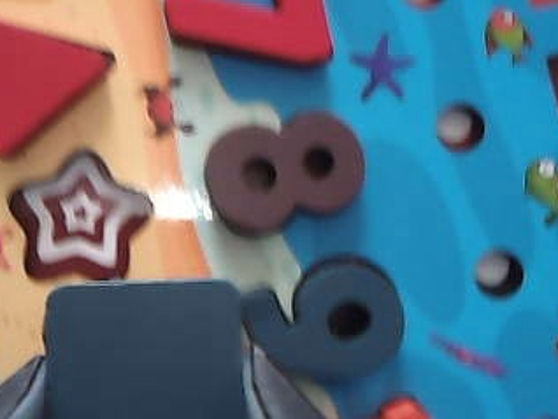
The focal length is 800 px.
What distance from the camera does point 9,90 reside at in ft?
0.601

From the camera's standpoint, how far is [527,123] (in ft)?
0.689

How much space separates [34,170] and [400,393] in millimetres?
106

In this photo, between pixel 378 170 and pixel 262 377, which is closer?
pixel 262 377

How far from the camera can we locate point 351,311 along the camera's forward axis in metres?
0.197

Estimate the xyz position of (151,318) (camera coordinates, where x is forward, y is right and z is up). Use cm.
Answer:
(12.5, -2.0, -1.7)

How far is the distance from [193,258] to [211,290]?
0.069 m

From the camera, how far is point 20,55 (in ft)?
0.603

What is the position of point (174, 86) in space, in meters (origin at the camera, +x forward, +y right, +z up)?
(0.196, -0.026, 0.030)

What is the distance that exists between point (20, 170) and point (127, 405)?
0.088 meters

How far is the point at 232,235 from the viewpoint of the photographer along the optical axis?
19.6 cm

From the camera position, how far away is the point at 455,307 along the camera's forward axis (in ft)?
0.672

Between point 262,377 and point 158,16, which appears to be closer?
point 262,377

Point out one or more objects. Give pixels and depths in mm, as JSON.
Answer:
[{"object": "cube", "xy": [144, 381], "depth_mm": 123}]

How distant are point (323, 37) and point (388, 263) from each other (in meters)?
0.058

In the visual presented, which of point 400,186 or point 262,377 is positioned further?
point 400,186

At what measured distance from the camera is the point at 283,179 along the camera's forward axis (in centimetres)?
19.1

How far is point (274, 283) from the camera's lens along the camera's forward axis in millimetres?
198
